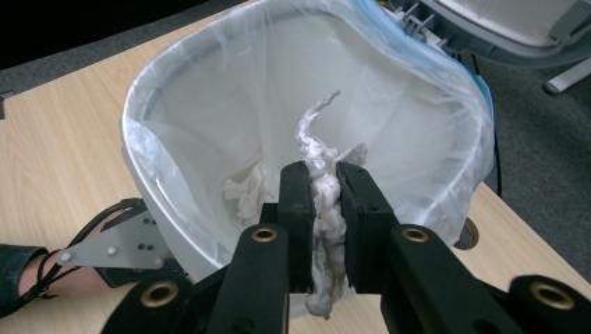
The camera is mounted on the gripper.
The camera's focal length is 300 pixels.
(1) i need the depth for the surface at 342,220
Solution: roughly 9.0 cm
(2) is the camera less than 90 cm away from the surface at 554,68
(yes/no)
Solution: no
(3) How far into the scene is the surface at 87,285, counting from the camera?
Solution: roughly 29.8 cm
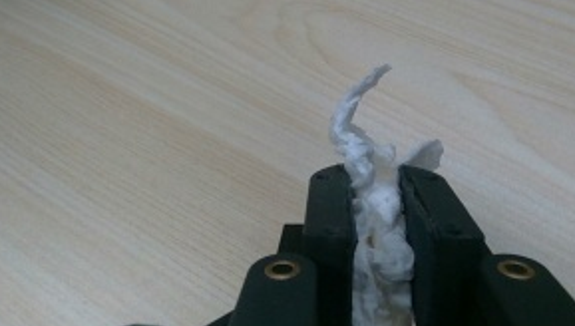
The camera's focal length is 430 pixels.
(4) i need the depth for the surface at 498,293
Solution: roughly 6.1 cm
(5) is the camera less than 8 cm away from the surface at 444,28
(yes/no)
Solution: no
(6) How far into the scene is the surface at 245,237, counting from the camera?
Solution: roughly 15.6 cm
